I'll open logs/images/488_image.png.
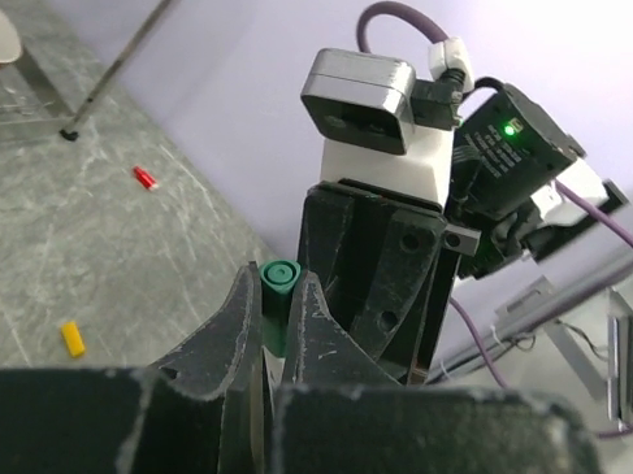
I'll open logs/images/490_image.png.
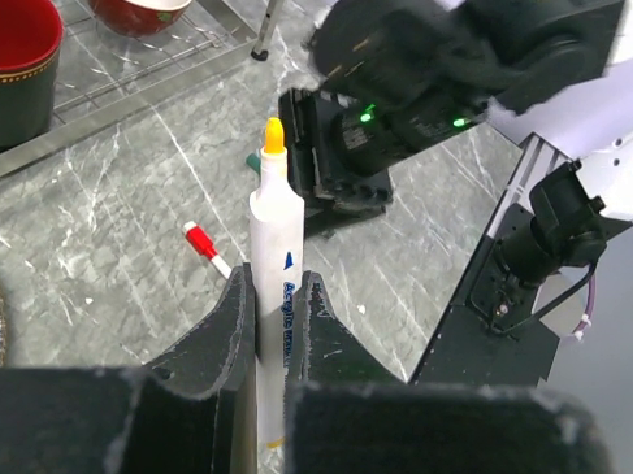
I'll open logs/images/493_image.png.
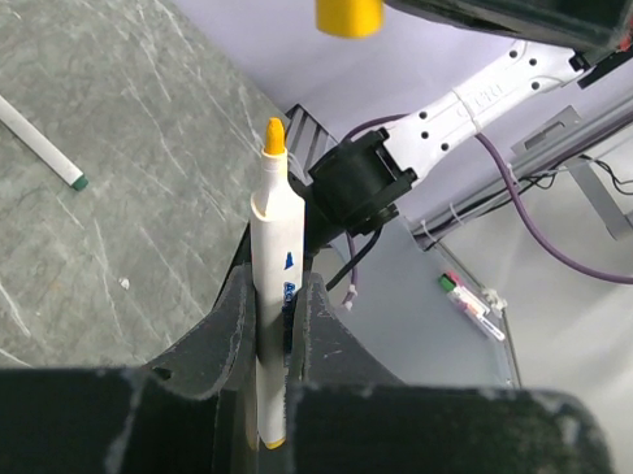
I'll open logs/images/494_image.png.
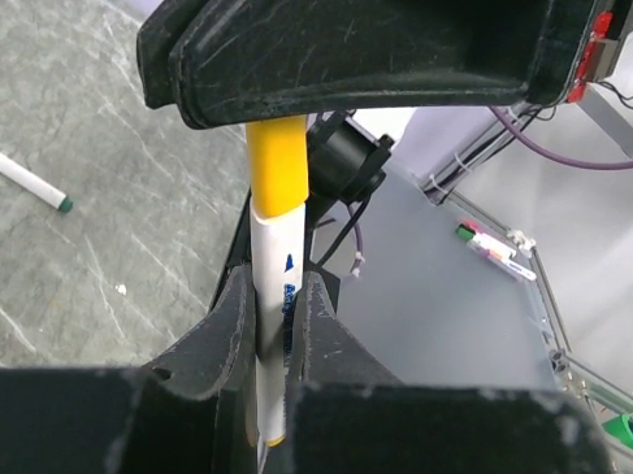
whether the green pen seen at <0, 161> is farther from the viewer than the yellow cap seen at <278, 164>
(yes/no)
Yes
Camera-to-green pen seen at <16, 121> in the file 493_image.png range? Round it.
About 36 centimetres
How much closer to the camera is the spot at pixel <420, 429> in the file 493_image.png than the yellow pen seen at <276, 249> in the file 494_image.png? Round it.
8 centimetres
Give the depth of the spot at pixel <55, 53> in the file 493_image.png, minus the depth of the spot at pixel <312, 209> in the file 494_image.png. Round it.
-9 centimetres
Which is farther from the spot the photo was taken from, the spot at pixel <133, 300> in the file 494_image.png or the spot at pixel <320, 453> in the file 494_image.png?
The spot at pixel <133, 300> in the file 494_image.png
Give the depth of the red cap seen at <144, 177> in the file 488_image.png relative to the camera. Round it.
About 69 centimetres
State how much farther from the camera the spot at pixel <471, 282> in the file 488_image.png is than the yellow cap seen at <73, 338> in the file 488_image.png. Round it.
About 44 centimetres
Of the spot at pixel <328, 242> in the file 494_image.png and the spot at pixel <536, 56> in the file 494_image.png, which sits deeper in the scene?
The spot at pixel <328, 242> in the file 494_image.png
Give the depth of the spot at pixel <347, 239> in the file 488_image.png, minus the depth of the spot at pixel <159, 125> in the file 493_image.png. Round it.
-28 centimetres
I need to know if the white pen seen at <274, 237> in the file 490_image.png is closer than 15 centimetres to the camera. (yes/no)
Yes
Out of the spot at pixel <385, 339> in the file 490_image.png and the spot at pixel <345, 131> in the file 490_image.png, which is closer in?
The spot at pixel <345, 131> in the file 490_image.png
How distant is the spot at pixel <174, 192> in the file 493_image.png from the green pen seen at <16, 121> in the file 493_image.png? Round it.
About 14 centimetres
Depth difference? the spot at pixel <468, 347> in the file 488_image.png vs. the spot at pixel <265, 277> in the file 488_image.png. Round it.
About 77 centimetres
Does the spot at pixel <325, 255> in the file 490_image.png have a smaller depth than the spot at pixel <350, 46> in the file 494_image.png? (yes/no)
No
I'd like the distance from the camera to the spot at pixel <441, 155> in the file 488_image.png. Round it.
About 21 centimetres
